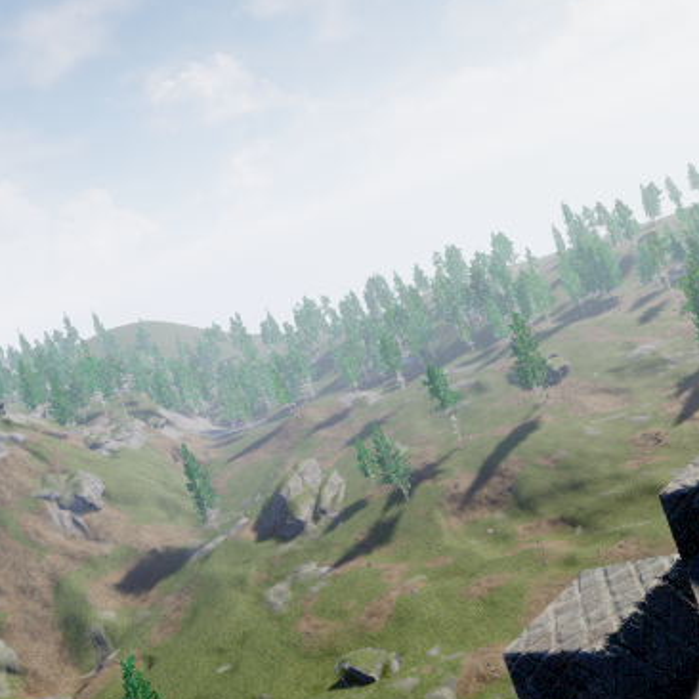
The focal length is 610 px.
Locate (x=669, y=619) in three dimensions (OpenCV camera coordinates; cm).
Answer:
(269, 220, 568)

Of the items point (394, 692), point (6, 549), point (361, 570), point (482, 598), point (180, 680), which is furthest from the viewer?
point (6, 549)

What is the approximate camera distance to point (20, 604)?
257ft

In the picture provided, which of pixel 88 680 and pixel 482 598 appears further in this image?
pixel 88 680

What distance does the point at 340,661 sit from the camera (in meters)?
52.3

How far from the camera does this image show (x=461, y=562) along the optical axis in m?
65.4

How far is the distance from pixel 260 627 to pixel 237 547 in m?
18.4

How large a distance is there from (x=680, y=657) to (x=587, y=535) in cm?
6303

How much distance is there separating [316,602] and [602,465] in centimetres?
3442

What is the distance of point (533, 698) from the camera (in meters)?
6.15

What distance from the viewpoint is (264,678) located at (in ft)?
187

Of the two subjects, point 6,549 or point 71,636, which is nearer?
point 71,636

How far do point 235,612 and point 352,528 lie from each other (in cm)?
1616

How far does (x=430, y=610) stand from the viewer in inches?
2268

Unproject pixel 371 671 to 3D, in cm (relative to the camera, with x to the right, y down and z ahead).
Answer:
(151, 2278, 4927)

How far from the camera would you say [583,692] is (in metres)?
5.50

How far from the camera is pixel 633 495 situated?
64439 millimetres

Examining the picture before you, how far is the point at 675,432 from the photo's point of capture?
233 feet

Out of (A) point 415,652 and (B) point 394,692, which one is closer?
(B) point 394,692

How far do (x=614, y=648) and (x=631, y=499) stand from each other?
214 feet

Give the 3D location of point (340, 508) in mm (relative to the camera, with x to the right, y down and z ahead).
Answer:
(-1231, 19648, 83645)

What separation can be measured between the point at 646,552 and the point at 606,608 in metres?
54.1

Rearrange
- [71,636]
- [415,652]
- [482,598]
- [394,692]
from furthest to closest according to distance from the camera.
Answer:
[71,636]
[482,598]
[415,652]
[394,692]
